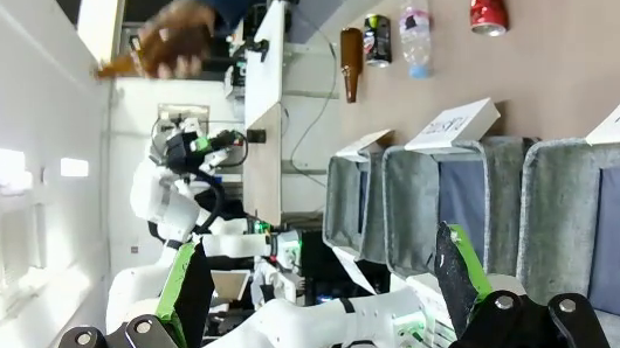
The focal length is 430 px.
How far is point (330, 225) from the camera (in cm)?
105.2
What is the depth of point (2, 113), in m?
2.339
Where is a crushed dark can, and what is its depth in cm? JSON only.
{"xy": [378, 46], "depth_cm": 90.4}
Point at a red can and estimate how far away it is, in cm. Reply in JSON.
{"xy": [489, 20], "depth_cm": 54.5}
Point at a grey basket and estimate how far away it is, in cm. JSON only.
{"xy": [563, 168], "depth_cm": 40.8}
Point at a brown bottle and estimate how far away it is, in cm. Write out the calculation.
Position in the image: (352, 42)
Opposite edges: (351, 28), (351, 102)
Size in pixels = 102 - 28 = 74 px
True size ≈ 19.1 cm
Depth = focal length * true size / size in pixels = 430 * 19.1 / 74 = 111.0 cm
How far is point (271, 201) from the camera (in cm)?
210.1
